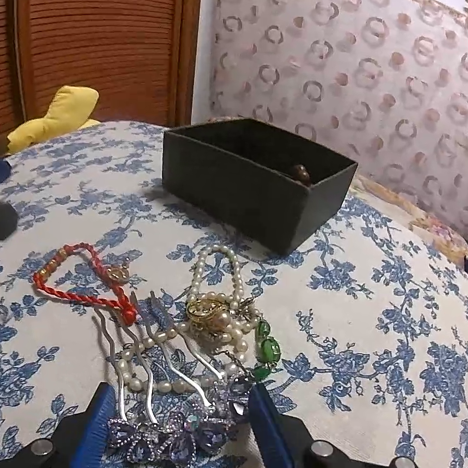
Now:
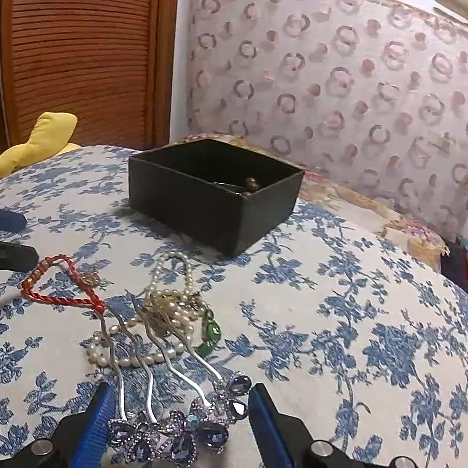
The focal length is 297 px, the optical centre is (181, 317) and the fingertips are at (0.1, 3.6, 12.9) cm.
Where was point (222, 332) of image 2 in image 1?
[281, 351]
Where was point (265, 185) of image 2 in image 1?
[324, 175]
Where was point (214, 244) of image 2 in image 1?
[260, 238]
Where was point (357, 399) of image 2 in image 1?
[414, 431]
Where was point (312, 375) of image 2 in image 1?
[375, 405]
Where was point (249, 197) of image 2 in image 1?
[311, 188]
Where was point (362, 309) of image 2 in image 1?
[418, 325]
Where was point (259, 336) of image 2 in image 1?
[320, 356]
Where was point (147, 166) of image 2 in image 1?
[187, 142]
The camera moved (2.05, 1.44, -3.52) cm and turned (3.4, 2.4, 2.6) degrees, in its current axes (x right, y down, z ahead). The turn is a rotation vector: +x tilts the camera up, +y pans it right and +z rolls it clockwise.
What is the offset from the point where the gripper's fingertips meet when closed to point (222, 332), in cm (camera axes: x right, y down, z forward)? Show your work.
Same point in image 1: (281, 351)
Lens distortion: small
With the camera's turn undone = (281, 351) rotated by (-3.4, -2.4, -2.6) degrees = (270, 364)
Disparity in x = 270 − 222 = 48 px
Pixels from centre = 270 − 181 = 89 px
Depth = (focal length × move right − pixels from centre × move ahead) ÷ disparity = (297 × 2.05 − 89 × (-3.52)) ÷ 48 = (608.85 − (-313.28)) ÷ 48 = 922.13 ÷ 48 = 19.2 cm
Right of the camera = (x − centre x) × depth ÷ focal length = (222 − 181) × 19.2 ÷ 297 = 2.7 cm
Down from the camera = (y − centre y) × depth ÷ focal length = (332 − 317) × 19.2 ÷ 297 = 1.0 cm
From the fingertips = (right, down, depth) − fingertips = (2.7, 1.0, 19.2) − (0.1, 3.6, 12.9) = (2.6, -2.6, 6.3) cm
If I closed now, would that point be between the fingertips? no
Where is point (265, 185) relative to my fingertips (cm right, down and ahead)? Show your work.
Same point in image 1: (324, 175)
Lens distortion: too large to triangulate
Estimated depth ≈ 29.7 cm
Right of the camera ≈ 9.4 cm
Down from the camera ≈ -14.7 cm
From the fingertips = (right, down, depth) − fingertips = (9.4, -14.7, 29.7) − (0.1, 3.6, 12.9) = (9.3, -18.3, 16.8) cm
If I closed now, would that point be between the fingertips? no
